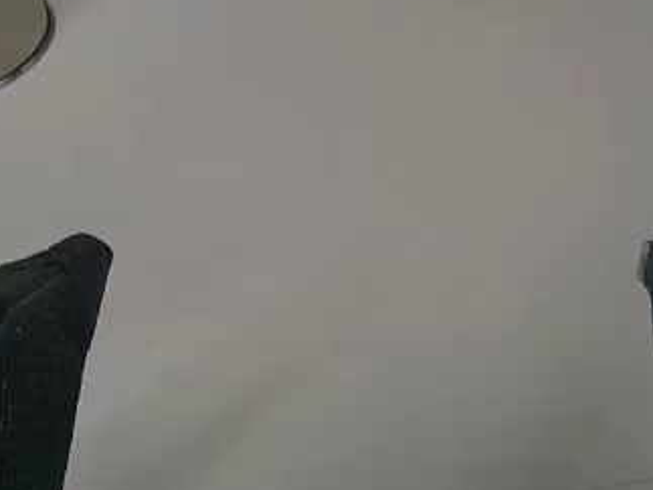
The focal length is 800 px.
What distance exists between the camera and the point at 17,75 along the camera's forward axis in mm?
250

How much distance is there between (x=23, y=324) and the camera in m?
0.076

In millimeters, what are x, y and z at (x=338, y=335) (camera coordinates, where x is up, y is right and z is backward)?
(-20, 3, -182)

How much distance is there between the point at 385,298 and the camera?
188mm

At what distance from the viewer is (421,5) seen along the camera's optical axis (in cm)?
26.3

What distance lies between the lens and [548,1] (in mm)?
261

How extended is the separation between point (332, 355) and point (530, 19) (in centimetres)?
14.0

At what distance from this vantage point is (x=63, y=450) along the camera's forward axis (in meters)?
0.086

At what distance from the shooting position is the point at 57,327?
0.278ft

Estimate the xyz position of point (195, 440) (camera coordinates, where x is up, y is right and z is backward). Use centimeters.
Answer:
(-4.0, -2.7, -16.6)

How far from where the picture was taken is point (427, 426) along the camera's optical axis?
0.163 meters

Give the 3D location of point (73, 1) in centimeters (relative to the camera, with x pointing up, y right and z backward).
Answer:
(8.5, -8.8, -27.1)

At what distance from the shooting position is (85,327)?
95 millimetres
